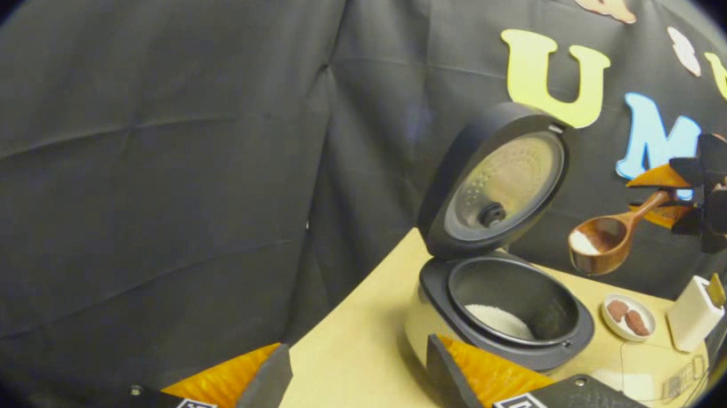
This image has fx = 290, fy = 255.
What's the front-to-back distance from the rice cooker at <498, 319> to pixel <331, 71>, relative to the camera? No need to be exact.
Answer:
Roughly 47 cm
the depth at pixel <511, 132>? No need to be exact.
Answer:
Roughly 27 cm
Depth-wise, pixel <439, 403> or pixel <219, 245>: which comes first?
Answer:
Pixel <439, 403>
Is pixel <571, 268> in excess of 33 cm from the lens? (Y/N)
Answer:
Y
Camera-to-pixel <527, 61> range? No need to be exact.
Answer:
Roughly 65 cm
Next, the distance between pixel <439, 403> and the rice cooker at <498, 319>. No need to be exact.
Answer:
Roughly 20 cm
